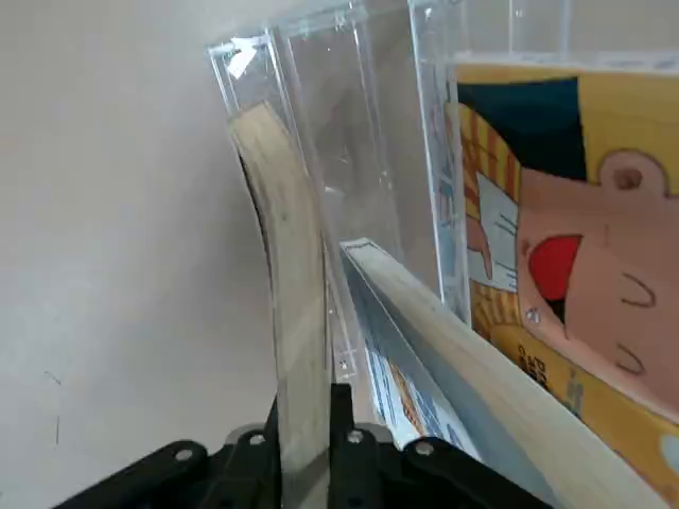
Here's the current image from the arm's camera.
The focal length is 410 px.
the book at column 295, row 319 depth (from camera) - 112 mm
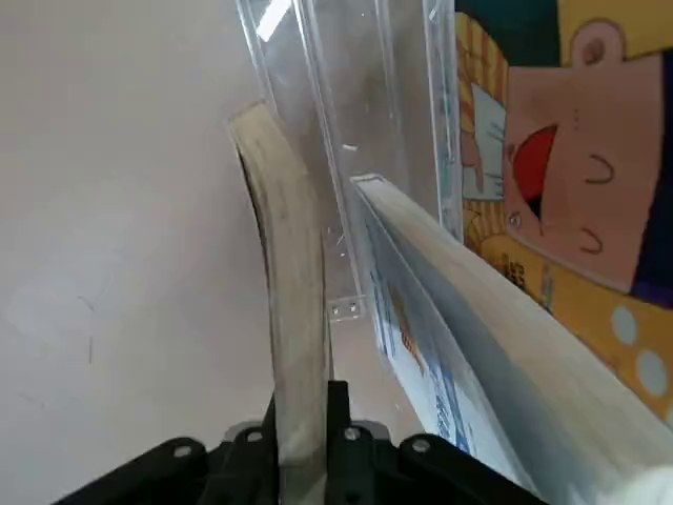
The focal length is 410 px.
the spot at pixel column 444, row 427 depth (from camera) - 244 mm
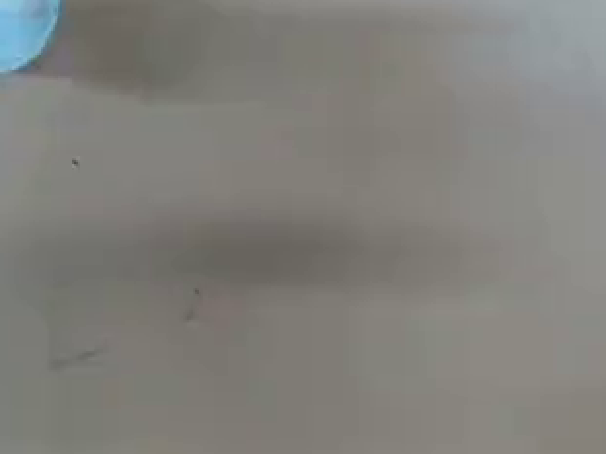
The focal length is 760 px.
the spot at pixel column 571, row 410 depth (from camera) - 394 mm
